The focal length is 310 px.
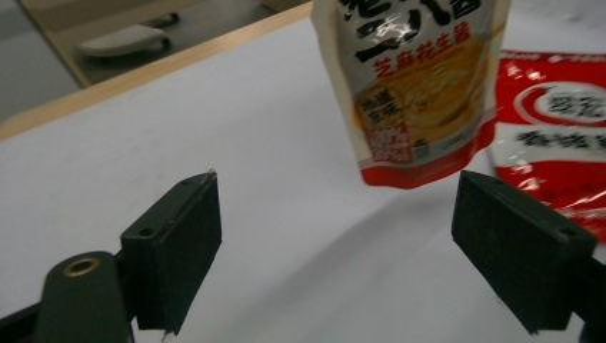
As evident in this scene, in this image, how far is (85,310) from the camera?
5.0 centimetres

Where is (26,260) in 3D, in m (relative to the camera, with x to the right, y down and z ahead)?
(-0.203, 0.065, 0.226)

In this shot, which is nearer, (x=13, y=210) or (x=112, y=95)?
(x=13, y=210)

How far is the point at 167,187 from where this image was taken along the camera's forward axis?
26.0 cm

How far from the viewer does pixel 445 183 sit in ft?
0.78

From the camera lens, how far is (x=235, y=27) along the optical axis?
1798 mm

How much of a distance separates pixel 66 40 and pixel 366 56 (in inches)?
54.22

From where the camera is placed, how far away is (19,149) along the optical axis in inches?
12.18

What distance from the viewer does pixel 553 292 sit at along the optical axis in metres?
0.07

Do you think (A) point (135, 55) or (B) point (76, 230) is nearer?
(B) point (76, 230)

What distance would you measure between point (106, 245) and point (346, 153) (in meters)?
0.20

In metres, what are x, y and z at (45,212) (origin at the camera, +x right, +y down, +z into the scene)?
(-0.214, 0.034, 0.254)

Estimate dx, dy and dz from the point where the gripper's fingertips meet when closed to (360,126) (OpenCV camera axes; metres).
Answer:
(0.021, -0.032, 0.053)

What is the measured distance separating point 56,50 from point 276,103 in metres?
1.20

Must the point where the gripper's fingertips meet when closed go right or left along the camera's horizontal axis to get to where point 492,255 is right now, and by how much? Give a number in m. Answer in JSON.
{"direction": "right", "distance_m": 0.040}

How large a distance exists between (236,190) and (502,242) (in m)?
0.20

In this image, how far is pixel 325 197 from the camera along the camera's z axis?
9.45 inches

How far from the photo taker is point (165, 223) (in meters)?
0.07

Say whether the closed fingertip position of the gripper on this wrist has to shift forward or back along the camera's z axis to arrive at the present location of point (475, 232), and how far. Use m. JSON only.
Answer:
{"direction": "back", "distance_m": 0.026}

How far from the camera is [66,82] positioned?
3.819 ft

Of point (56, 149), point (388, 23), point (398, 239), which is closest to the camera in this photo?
point (388, 23)

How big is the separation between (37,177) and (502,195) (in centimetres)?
35.7

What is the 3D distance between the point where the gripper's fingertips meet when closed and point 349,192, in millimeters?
131

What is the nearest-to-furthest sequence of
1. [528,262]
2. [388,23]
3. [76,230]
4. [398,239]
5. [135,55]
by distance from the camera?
[528,262], [388,23], [398,239], [76,230], [135,55]

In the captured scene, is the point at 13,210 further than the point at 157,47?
No

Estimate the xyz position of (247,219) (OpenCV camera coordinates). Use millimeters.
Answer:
(-42, 36, 234)

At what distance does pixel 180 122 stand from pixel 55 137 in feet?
0.43
